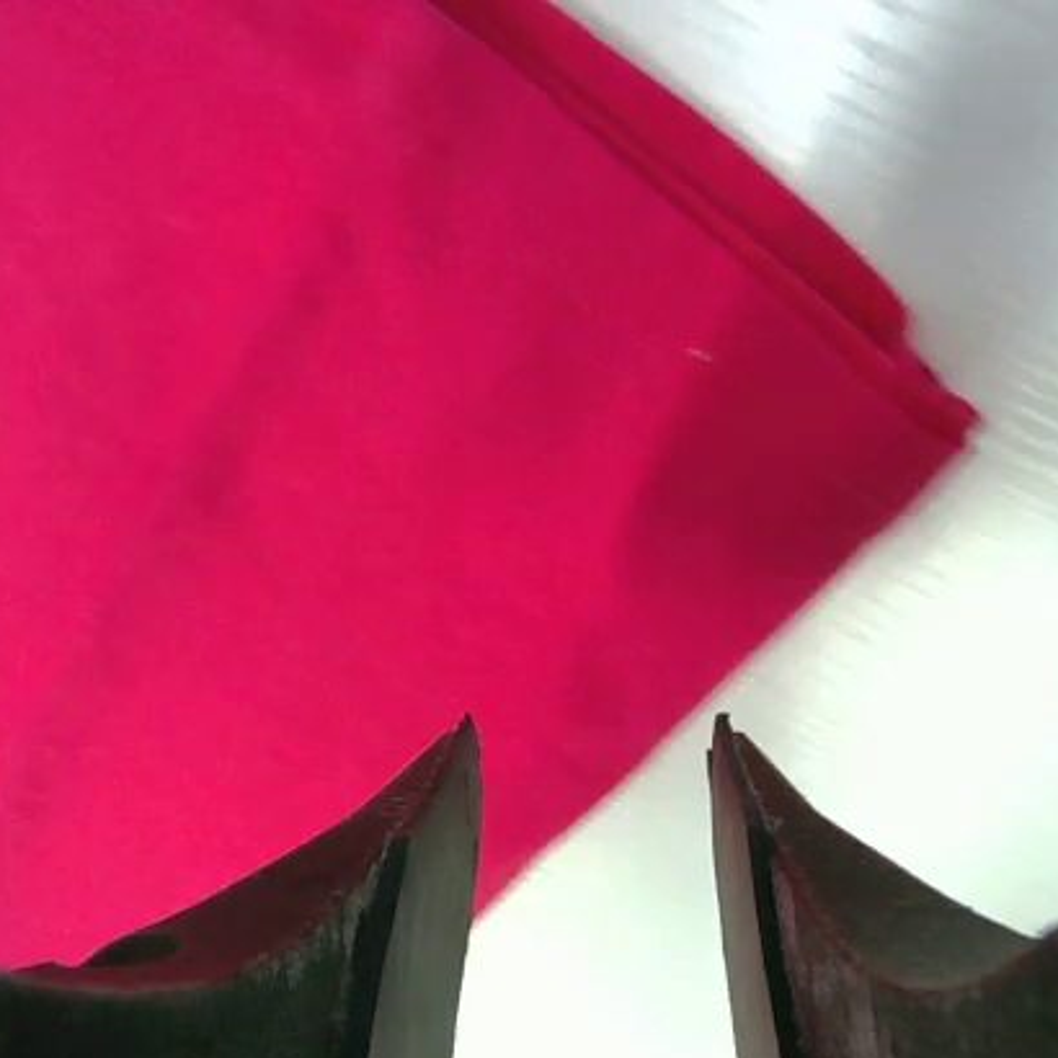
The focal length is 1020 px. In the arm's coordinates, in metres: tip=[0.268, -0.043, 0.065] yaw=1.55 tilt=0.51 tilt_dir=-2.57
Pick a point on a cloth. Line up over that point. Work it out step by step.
Cloth: at (316, 380)
Going straight down, the gripper lands at: (685, 609)
Offset right in the image ≈ -0.073 m
Offset up in the image ≈ 0.040 m
Image right, in the arm's axes = (cos(yaw), sin(yaw)) = (cos(1.55), sin(1.55)) = (0.021, 1.000)
Image up, in the arm's axes = (-sin(yaw), cos(yaw)) = (-1.000, 0.021)
Move = offset right × image right + offset up × image up = -0.073 × (0.021, 1.000) + 0.040 × (-1.000, 0.021) = (-0.042, -0.072) m
New position = tip + move = (0.268, -0.043) + (-0.042, -0.072) = (0.226, -0.115) m
Length of the move = √((-0.042)² + (-0.072)²) = 0.083 m
Lined up before the move (within 0.02 m)? 0.083 ≥ 0.02, so no
